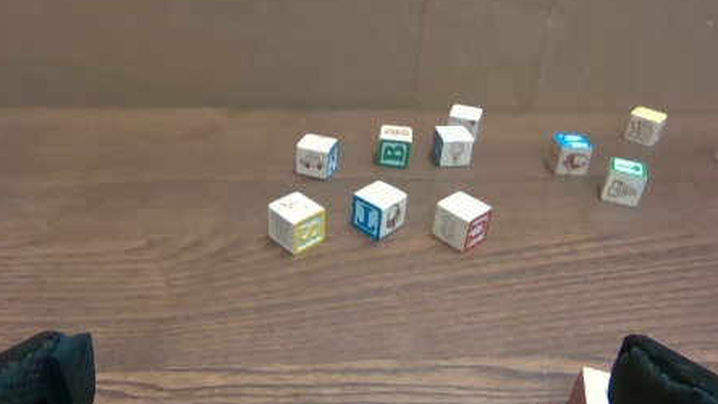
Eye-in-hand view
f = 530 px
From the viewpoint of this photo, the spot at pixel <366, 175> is 49.1 cm away.
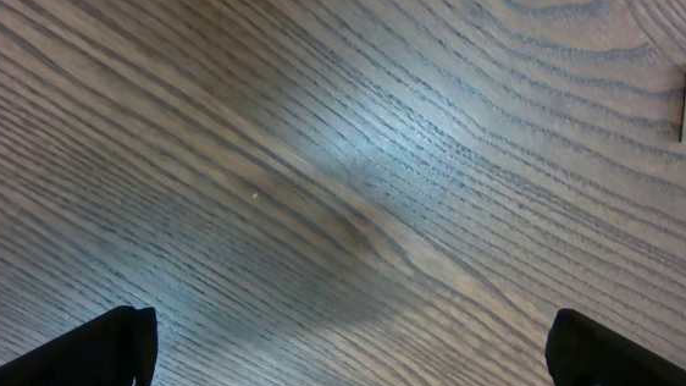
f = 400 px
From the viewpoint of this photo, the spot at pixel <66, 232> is 14.6 cm away.
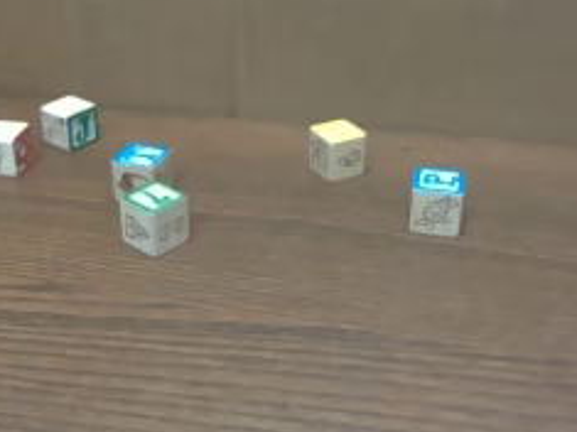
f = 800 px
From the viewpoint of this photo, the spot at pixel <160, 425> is 35.5 cm away.
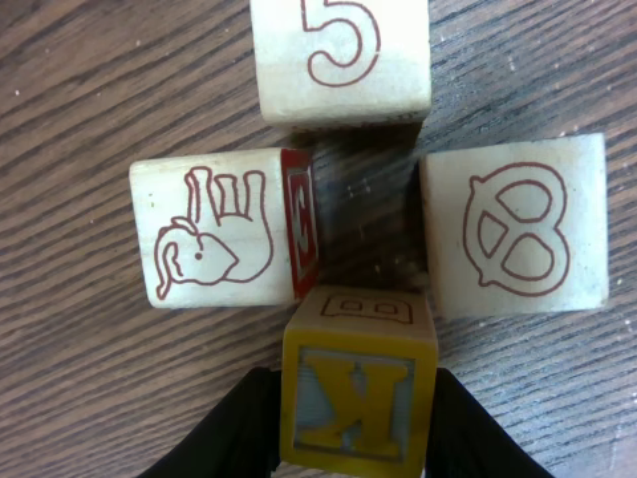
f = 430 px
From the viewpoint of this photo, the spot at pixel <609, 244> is 9.6 cm away.
